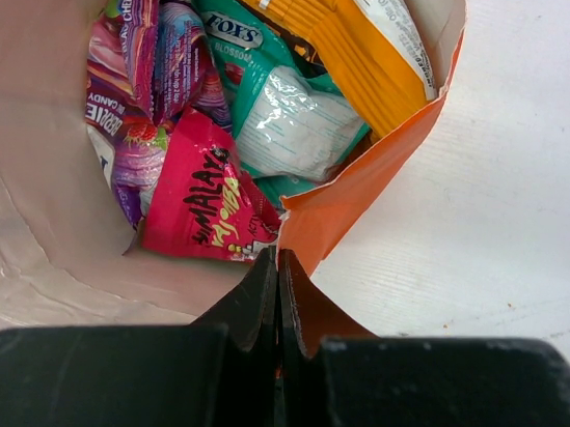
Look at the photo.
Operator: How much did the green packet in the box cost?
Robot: I can't tell what the green packet cost, because no price is visible in the photo.
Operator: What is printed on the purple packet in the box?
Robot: The purple packet has pictures of fruit printed on it.
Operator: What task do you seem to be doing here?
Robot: Handling an open box of packets, perhaps gripping its flap.
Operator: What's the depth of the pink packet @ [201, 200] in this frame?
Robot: Approximately 20.7 centimetres.
